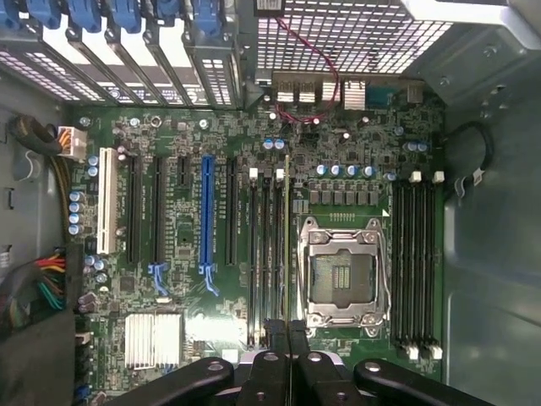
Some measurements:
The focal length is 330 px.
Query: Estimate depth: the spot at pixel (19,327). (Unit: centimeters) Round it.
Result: 21 cm
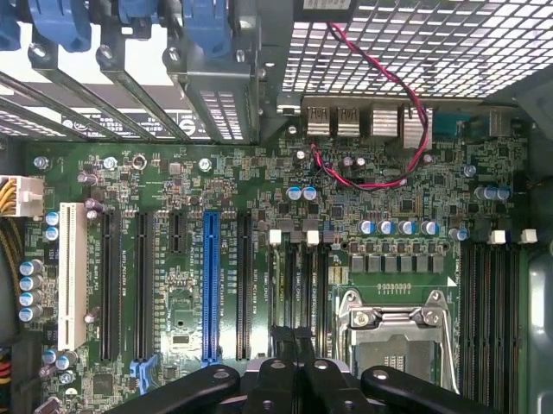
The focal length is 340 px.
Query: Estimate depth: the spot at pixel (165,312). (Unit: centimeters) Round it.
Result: 21 cm
